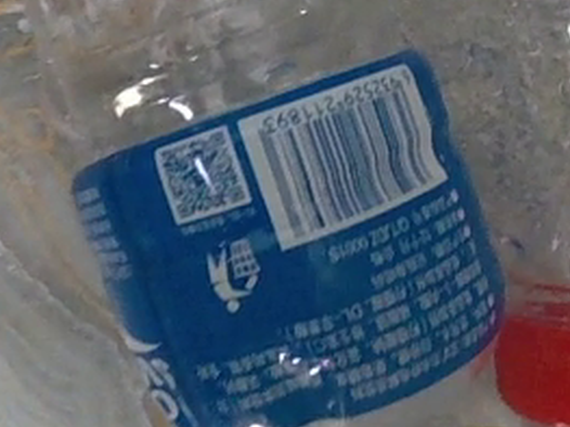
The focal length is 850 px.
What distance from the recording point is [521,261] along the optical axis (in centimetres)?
19.2

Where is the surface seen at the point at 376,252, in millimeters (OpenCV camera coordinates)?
(12, 5, 122)

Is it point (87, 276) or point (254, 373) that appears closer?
point (254, 373)

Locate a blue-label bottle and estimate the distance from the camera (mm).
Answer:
(285, 261), 119 mm

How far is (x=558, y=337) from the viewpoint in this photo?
0.499ft

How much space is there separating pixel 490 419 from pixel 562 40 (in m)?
0.083

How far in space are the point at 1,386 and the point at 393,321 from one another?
93 millimetres

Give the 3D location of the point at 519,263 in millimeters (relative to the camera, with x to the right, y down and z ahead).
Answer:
(49, 10, 192)

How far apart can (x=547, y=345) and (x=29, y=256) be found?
0.100m

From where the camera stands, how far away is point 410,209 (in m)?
0.126

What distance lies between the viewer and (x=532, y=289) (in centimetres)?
16.3

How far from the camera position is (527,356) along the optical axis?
15.5 cm

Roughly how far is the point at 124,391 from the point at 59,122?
0.192 feet

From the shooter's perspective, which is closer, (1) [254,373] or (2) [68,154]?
(1) [254,373]

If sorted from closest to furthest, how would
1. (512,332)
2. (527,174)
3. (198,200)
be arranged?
(198,200) → (512,332) → (527,174)

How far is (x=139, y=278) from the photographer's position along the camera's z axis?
126mm

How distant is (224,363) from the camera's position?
12.4 centimetres

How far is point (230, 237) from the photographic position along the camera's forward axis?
0.391 feet
